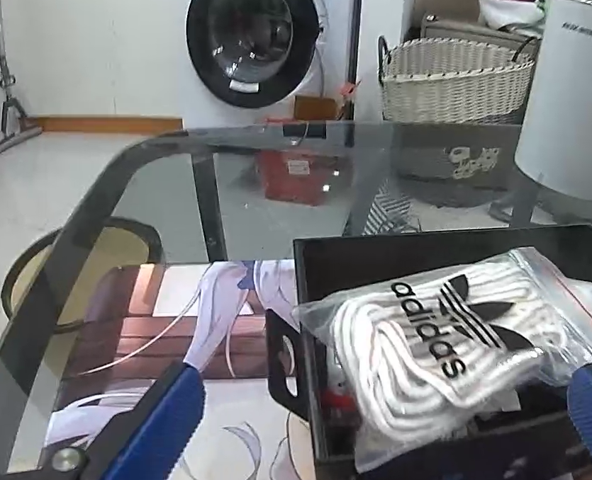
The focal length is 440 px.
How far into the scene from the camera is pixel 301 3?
1102 mm

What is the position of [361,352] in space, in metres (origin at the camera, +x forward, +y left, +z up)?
(0.135, -0.020, -0.036)

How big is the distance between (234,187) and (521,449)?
1.173ft

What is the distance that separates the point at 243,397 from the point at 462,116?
0.988 metres

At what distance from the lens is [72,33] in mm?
1574

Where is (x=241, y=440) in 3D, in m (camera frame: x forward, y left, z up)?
(0.205, 0.032, -0.101)

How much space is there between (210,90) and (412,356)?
4.561 feet

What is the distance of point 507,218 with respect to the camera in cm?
36.6

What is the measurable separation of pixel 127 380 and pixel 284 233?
182 mm

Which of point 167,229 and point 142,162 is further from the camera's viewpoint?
point 142,162

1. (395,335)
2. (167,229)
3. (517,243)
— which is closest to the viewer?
(395,335)

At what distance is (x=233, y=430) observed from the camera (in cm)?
21.0

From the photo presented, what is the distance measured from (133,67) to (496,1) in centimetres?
138.7

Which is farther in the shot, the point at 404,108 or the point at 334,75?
the point at 334,75

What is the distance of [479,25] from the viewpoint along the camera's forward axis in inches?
51.54

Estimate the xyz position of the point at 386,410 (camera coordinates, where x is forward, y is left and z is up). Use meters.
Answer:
(0.123, -0.026, -0.052)

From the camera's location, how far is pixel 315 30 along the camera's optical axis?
112.8cm

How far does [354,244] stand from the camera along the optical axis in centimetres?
21.8

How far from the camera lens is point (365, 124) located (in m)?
0.567

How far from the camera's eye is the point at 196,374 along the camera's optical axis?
4.41 inches

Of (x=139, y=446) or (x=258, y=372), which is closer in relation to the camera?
(x=139, y=446)

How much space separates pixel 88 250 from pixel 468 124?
1.663 feet

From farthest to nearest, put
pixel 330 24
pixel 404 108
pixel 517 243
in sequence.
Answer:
pixel 330 24 > pixel 404 108 > pixel 517 243
